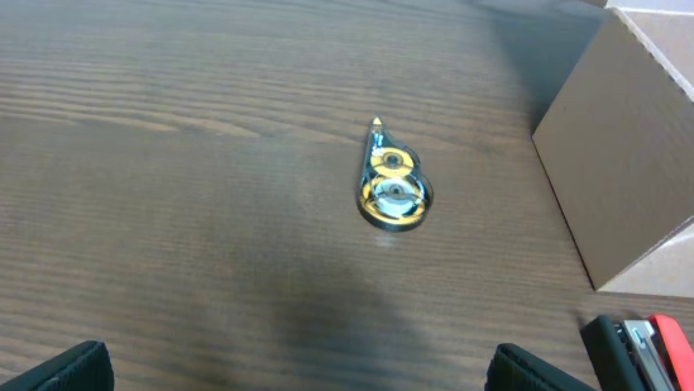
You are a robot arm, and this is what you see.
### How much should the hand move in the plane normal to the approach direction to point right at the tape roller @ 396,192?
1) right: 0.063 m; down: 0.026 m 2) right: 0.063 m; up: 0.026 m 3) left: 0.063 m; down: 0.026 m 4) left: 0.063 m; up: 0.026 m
1

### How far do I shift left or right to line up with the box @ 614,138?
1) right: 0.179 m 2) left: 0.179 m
1

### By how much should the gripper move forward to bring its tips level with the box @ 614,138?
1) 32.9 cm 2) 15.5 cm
2

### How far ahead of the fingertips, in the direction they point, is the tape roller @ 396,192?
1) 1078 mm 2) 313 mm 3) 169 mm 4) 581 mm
3

